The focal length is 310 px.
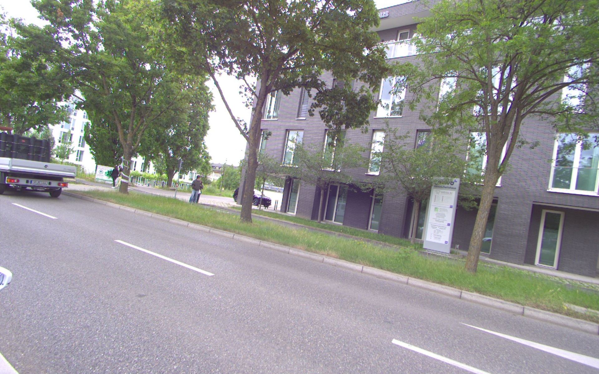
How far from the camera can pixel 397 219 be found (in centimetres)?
1770

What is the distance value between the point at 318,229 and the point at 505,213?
9.29 meters

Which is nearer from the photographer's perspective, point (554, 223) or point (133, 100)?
point (133, 100)

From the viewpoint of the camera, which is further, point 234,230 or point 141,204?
point 141,204

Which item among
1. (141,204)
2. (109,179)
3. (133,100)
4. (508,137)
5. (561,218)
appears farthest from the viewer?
(109,179)

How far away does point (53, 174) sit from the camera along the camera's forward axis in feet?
37.5

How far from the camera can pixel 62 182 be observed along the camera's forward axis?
12.3 meters

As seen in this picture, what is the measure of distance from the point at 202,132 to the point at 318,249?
2893 cm

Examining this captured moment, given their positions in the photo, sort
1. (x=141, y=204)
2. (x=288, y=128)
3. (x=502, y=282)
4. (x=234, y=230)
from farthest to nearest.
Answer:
(x=288, y=128) > (x=141, y=204) > (x=234, y=230) > (x=502, y=282)

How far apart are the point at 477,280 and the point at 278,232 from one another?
5.40 metres

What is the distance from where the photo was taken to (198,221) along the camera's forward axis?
34.3ft

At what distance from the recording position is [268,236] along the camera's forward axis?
9223 millimetres

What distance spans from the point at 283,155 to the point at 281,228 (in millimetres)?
12211

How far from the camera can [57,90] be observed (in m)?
16.3

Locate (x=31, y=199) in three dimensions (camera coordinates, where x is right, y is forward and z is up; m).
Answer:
(-10.09, 11.55, -0.14)

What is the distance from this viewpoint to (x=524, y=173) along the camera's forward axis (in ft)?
47.4

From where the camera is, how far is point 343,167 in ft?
55.8

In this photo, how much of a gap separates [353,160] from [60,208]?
12494 mm

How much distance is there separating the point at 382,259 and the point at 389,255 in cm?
134

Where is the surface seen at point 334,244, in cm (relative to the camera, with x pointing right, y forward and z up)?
(105, 950, -147)

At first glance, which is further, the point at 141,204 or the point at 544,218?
the point at 544,218

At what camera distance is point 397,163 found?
15.1 m

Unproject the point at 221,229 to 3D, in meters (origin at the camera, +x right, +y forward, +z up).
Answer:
(-2.47, 9.55, -1.03)
